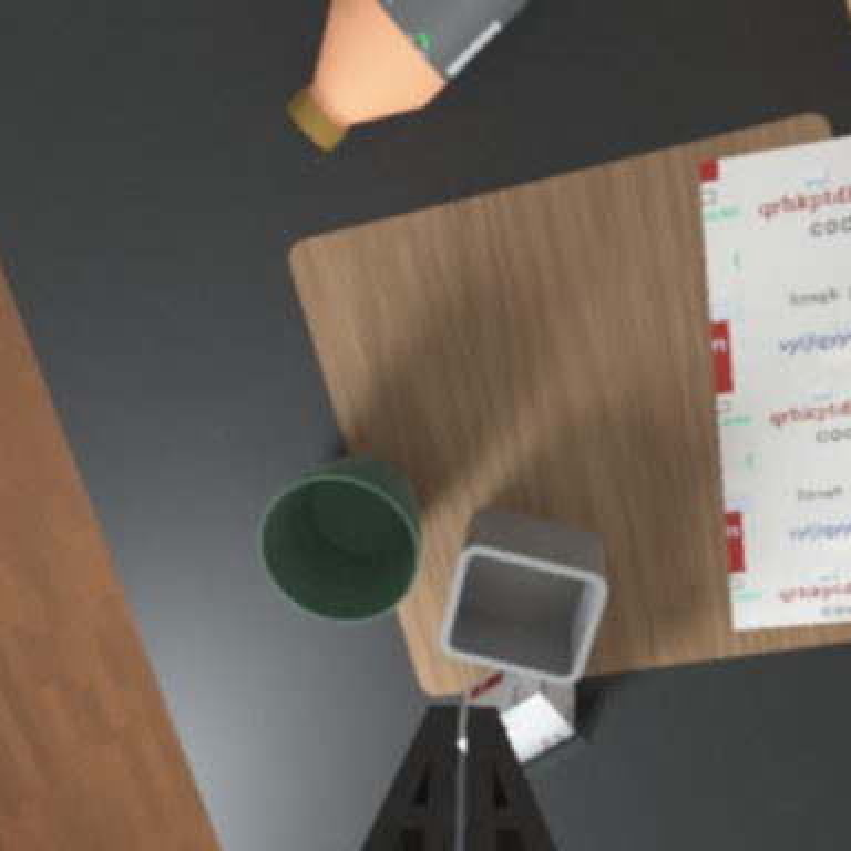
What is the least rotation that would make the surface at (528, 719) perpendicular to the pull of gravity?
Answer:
0 degrees
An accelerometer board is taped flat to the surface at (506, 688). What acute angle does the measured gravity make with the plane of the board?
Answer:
0 degrees
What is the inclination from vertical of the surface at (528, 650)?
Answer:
0 degrees
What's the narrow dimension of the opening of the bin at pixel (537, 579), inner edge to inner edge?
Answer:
0.069 m
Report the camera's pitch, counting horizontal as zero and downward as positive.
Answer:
69 degrees
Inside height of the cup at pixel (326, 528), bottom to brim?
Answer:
0.060 m
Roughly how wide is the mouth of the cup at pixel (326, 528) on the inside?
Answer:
0.092 m
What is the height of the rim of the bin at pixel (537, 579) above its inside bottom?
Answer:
0.048 m
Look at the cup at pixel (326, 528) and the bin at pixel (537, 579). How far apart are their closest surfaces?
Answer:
0.022 m
